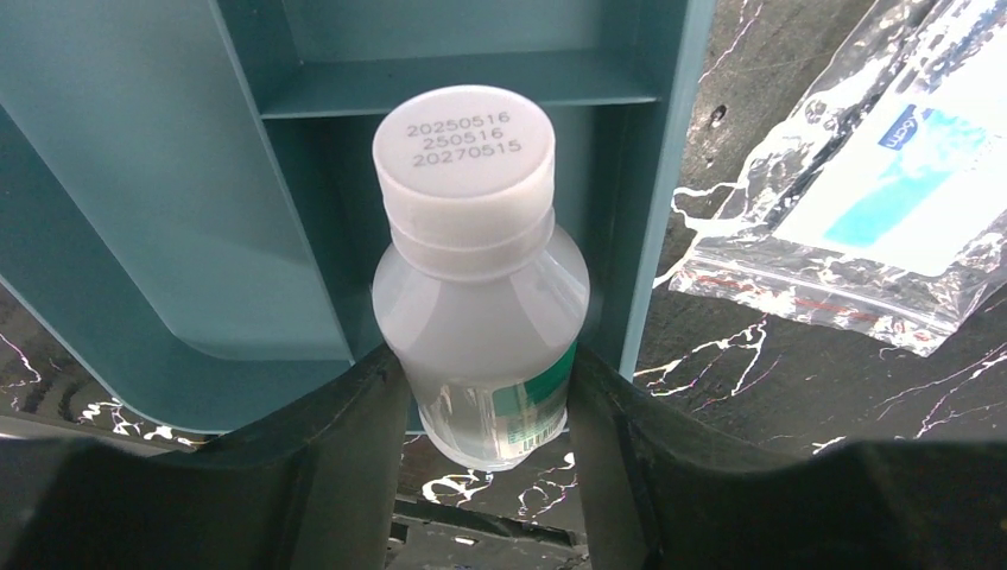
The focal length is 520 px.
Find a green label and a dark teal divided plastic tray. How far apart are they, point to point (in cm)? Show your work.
Green label: pixel (515, 398), depth ≈ 11.4 cm
Dark teal divided plastic tray: pixel (194, 226), depth ≈ 14.4 cm
Difference in the image plane ≈ 9.9 cm
Depth difference = 14.4 - 11.4 = 3.0 cm
Total distance = √(difference in the image plane² + depth difference²) = √(9.9² + 3.0²) = 10.3 cm
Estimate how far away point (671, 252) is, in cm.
14.7
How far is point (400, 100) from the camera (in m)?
0.098
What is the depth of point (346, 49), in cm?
10.9
